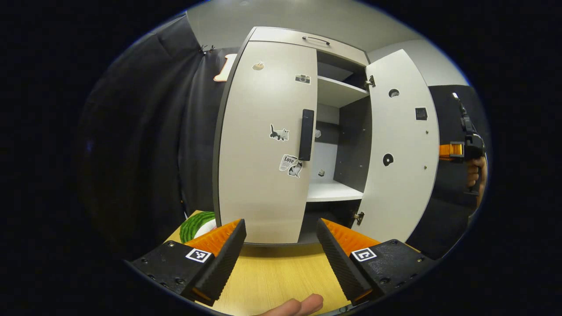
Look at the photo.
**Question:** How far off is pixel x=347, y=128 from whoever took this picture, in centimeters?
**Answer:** 59.6

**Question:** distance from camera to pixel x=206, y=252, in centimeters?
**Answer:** 6.4

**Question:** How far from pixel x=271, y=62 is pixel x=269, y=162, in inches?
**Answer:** 13.3

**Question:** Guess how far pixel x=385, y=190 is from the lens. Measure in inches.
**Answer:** 12.8

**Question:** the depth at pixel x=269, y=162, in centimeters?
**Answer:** 35.7

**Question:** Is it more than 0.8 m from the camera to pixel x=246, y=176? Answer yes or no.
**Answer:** No

